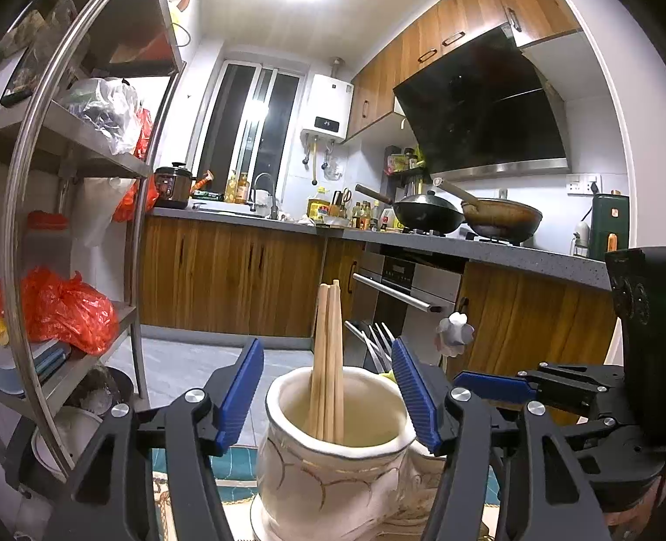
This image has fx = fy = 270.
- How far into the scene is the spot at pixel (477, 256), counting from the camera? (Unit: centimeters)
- Roughly 55.1 cm from the viewpoint.
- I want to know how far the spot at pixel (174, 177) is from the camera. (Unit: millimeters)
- The depth is 1332 mm.
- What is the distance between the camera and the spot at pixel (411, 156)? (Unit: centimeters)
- Depth: 159.2 cm.
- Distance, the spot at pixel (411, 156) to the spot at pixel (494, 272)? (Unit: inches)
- It's about 51.4 in.
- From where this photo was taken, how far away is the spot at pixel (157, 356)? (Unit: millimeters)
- Around 1174 mm.
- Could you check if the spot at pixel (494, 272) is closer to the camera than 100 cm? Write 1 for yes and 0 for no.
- 1
